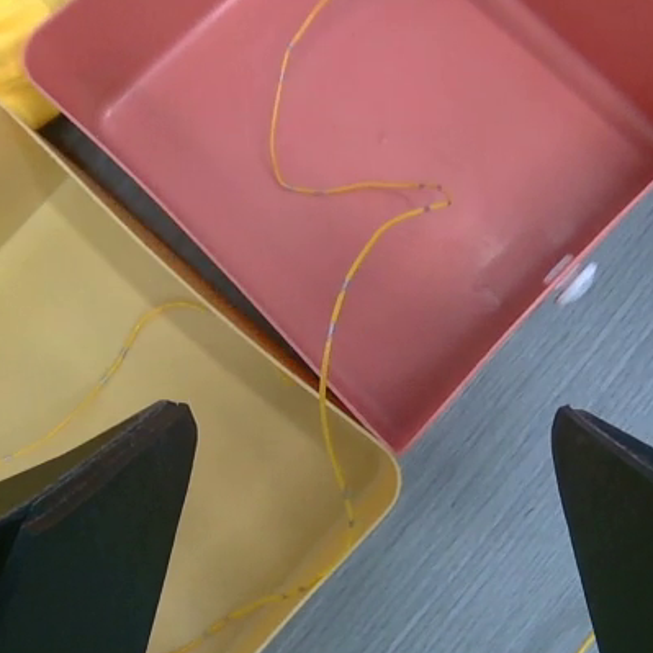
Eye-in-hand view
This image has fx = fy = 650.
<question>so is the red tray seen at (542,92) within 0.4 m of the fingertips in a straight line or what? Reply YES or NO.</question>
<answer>YES</answer>
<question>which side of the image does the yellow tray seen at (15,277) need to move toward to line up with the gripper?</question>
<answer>right</answer>
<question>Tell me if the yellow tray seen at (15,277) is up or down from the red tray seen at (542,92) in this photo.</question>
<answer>down</answer>
